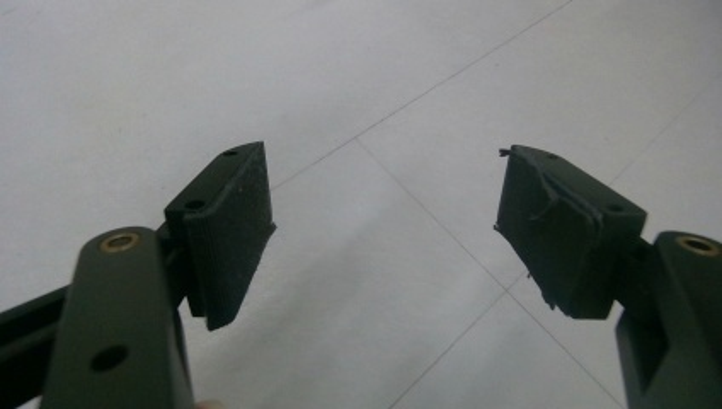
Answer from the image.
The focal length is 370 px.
<question>The surface at column 142, row 101 is how far from the camera?
[A] 0.082 metres
[B] 0.369 metres
[C] 0.174 metres</question>
<answer>C</answer>
<question>Estimate depth: the surface at column 494, row 86.
[A] 0.094 metres
[B] 0.196 metres</question>
<answer>B</answer>
<question>Tell me how far into the scene the surface at column 85, row 157 sits, measured from the camera.
[A] 0.295 metres
[B] 0.158 metres
[C] 0.549 metres</question>
<answer>B</answer>
